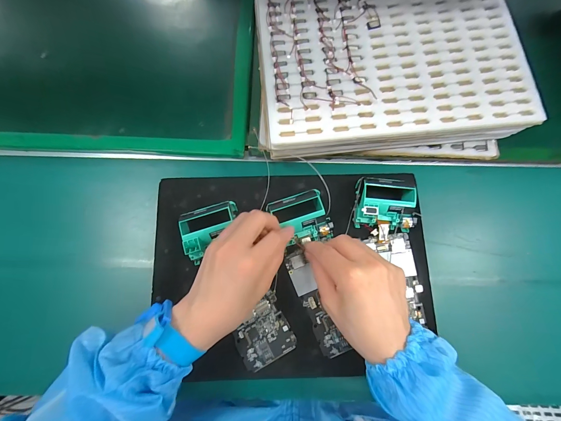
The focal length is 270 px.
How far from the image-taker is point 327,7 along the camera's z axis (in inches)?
13.63

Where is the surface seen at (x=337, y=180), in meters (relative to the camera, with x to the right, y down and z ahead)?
(0.085, -0.045, 0.405)

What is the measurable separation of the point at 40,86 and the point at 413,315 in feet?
1.84

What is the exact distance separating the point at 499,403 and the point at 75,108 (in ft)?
1.86

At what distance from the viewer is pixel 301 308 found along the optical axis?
331 mm

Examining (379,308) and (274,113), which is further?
(274,113)

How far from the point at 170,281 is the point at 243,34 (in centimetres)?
36.1

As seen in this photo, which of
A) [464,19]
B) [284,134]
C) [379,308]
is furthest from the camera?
[464,19]

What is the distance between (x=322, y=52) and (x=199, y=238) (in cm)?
26.9

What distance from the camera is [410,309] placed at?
333 mm

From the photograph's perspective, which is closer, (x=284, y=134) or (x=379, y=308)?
(x=379, y=308)

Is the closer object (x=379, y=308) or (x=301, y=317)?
(x=379, y=308)

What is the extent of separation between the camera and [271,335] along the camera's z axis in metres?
0.32

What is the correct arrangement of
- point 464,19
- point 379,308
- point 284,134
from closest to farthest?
point 379,308, point 284,134, point 464,19

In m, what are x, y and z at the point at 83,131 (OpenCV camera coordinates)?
(-0.260, -0.104, 0.358)

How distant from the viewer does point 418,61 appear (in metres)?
0.33

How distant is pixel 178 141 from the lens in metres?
0.37

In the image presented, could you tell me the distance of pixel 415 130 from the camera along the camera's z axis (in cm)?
31.3

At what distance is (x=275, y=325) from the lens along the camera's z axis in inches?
12.84

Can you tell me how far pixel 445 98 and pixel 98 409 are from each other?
1.530 feet

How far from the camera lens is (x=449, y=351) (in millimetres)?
238

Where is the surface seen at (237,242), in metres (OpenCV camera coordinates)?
(-0.039, 0.030, 0.248)

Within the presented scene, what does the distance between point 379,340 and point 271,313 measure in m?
0.13
